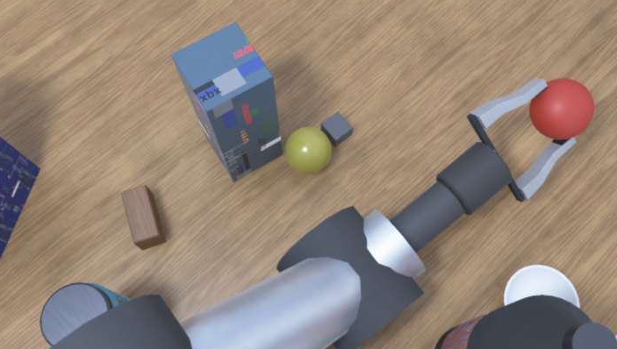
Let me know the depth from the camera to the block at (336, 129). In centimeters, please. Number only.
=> 73.2
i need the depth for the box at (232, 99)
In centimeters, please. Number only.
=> 55.1
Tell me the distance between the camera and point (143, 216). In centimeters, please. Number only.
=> 68.0
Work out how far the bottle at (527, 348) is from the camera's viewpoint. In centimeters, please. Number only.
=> 41.1
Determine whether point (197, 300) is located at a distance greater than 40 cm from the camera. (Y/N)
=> Y
